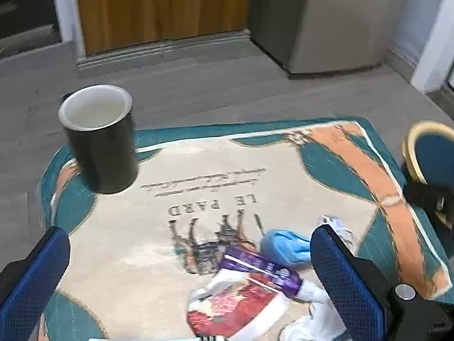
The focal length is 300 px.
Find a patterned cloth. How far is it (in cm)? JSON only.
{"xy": [242, 181], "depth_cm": 39.6}
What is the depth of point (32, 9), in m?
1.153
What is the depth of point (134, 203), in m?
0.368
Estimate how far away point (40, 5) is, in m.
1.156
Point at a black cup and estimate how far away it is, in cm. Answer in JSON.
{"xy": [101, 141], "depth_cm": 31.0}
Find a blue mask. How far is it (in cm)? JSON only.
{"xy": [284, 245], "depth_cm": 27.4}
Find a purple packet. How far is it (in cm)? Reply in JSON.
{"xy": [262, 268], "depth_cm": 28.1}
